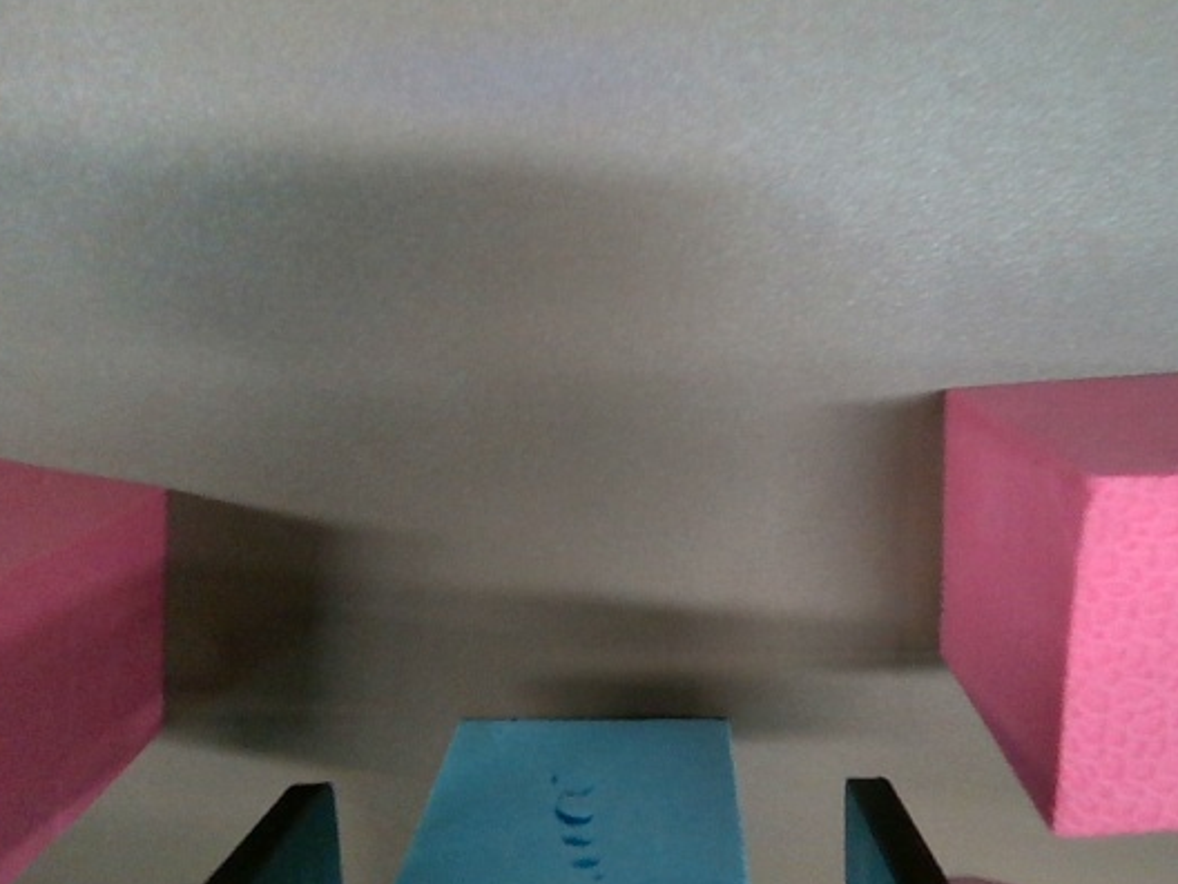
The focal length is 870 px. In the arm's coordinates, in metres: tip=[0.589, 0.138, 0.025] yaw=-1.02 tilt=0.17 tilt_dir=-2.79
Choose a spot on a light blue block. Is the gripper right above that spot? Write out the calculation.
Light blue block: pixel (572, 871)
Where the gripper would land: (597, 761)
Error right in the picture ≈ -0.003 m
Error up in the picture ≈ -0.005 m
Picture right, in the arm's axes = (cos(yaw), sin(yaw)) = (cos(-1.02), sin(-1.02)) = (0.523, -0.852)
Picture up, in the arm's axes = (-sin(yaw), cos(yaw)) = (0.852, 0.523)
Move = error right * picture right + error up * picture up = -0.003 * (0.523, -0.852) + (-0.005) * (0.852, 0.523) = (-0.006, 0.000) m
New position = tip + move = (0.589, 0.138) + (-0.006, 0.000) = (0.583, 0.138) m
Distance to move = sqrt((-0.006)^2 + 0.000^2) = 0.006 m
Lined up (within 0.02 m)? 0.006 < 0.02, so yes
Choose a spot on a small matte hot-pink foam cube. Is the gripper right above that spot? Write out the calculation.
Small matte hot-pink foam cube: pixel (1152, 530)
Where the gripper would land: (597, 761)
Error right in the picture ≈ 0.080 m
Error up in the picture ≈ 0.062 m
Picture right, in the arm's axes = (cos(yaw), sin(yaw)) = (cos(-1.02), sin(-1.02)) = (0.523, -0.852)
Picture up, in the arm's axes = (-sin(yaw), cos(yaw)) = (0.852, 0.523)
Move = error right * picture right + error up * picture up = 0.080 * (0.523, -0.852) + 0.062 * (0.852, 0.523) = (0.095, -0.036) m
New position = tip + move = (0.589, 0.138) + (0.095, -0.036) = (0.684, 0.102) m
Distance to move = sqrt(0.095^2 + (-0.036)^2) = 0.102 m
Lined up (within 0.02 m)? 0.102 >= 0.02, so no
